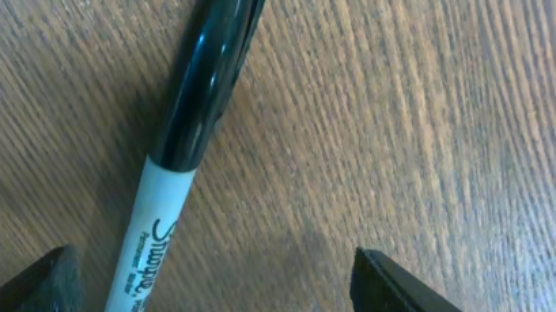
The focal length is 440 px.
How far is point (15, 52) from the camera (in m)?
0.106
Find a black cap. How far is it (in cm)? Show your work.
Position in the image: (226, 14)
Endpoints: (181, 46), (240, 67)
Size in the image = sqrt((240 - 181)**2 + (67 - 46)**2) = 63 px
Actual size ~ 1.4 cm
Distance from the camera = focal length * actual size / size in the image = 440 * 1.4 / 63 = 9.8 cm
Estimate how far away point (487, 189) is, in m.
0.108
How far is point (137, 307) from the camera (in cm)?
12.4
